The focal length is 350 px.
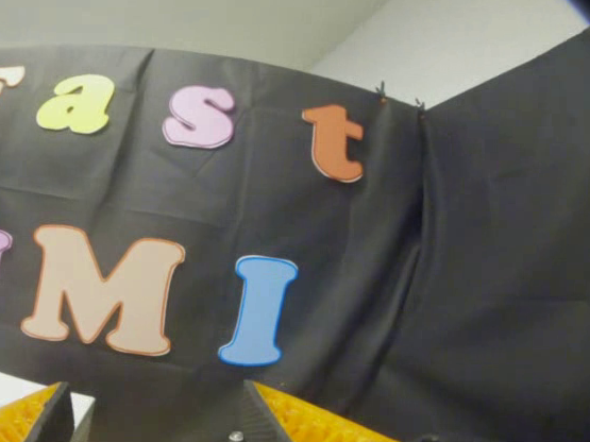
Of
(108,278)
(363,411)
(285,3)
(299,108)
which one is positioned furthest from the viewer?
(285,3)

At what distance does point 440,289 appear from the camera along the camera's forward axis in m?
0.83

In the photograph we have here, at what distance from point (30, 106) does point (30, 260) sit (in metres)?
0.53

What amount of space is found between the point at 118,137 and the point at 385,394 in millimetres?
1079

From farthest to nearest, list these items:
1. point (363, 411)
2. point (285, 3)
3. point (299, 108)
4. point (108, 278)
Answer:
point (285, 3)
point (299, 108)
point (363, 411)
point (108, 278)

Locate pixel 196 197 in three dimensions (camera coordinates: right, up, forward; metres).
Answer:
(-0.246, 0.069, 0.824)

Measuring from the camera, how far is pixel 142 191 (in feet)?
2.55

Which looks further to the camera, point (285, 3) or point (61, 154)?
point (285, 3)

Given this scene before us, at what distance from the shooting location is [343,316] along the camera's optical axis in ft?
2.80

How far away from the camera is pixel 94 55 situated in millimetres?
835

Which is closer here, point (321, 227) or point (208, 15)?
point (321, 227)

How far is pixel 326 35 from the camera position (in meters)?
1.89

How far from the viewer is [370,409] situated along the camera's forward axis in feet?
2.67

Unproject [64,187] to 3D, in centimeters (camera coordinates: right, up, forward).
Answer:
(-56.6, 10.7, 70.4)

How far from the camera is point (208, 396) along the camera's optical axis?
28.60 inches

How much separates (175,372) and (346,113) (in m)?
0.99

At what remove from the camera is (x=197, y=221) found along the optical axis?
0.81m

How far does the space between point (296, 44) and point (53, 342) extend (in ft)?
7.42

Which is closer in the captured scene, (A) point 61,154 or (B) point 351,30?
(A) point 61,154

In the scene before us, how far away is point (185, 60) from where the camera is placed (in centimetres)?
95.2

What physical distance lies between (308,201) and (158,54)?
2.336 feet

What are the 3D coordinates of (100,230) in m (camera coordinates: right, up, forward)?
(-0.462, -0.021, 0.716)

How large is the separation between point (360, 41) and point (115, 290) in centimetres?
192.7
